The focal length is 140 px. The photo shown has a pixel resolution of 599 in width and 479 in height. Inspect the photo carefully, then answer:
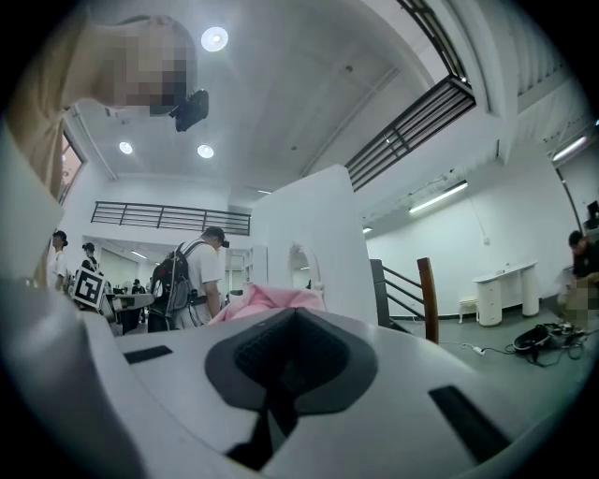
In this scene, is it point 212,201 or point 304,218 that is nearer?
point 304,218

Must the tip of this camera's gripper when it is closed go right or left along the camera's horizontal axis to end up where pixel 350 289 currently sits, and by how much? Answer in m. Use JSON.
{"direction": "right", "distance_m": 0.341}

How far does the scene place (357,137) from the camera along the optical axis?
15.554ft

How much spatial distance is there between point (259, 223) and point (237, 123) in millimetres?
3909

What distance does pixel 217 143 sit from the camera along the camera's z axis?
4.506 metres

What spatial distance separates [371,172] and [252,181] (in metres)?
5.614

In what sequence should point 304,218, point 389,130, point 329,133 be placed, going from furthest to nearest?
point 329,133, point 389,130, point 304,218

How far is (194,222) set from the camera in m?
4.558

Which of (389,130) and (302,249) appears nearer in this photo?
(302,249)

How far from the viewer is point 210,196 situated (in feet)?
17.512

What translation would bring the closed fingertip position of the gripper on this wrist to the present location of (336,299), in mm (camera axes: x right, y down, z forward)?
(273, 398, 842)

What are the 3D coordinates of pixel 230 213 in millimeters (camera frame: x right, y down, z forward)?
(-2638, -897, 5104)

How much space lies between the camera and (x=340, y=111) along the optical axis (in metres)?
3.888

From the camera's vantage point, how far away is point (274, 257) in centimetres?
217.1

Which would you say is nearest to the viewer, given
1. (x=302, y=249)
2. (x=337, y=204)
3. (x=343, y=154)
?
(x=337, y=204)

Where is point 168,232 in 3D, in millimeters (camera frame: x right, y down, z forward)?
(-4514, -158, 3886)

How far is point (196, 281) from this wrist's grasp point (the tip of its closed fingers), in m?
1.080

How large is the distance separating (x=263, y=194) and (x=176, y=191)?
4096mm

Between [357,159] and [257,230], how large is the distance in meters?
2.951

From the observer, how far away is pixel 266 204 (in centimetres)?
296.4

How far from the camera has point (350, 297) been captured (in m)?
0.847

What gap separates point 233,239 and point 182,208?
247.8cm

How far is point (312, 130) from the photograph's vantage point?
4649 mm

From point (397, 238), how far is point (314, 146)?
4792 mm

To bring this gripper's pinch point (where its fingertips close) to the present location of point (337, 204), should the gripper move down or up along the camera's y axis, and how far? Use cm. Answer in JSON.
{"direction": "up", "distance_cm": 30.5}

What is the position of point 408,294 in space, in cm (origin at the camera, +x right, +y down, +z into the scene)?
(167.5, 87.9, 177.0)

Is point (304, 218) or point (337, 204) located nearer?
point (337, 204)
